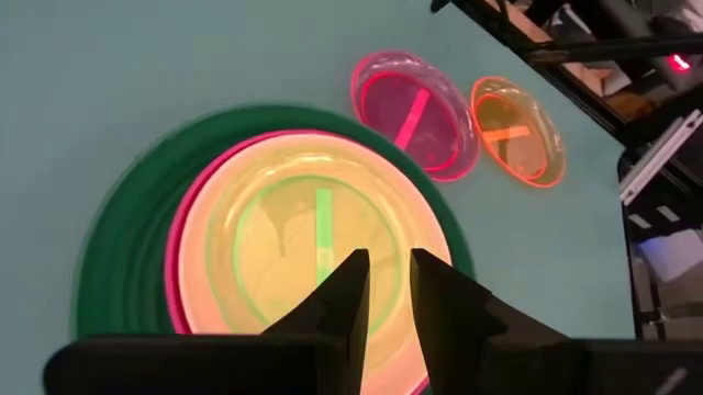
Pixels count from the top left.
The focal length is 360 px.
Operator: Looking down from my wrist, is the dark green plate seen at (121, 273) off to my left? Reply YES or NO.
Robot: YES
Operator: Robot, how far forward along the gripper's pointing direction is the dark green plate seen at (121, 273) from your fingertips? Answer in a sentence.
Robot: Measured along the approach axis, the fingertips are short of the dark green plate seen at (121, 273) by 5.5 cm.
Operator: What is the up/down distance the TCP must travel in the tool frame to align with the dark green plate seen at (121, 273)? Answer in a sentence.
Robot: Viewed through the wrist-mounted camera, the dark green plate seen at (121, 273) is displaced vertically from the gripper's boresight by 3.8 cm down.
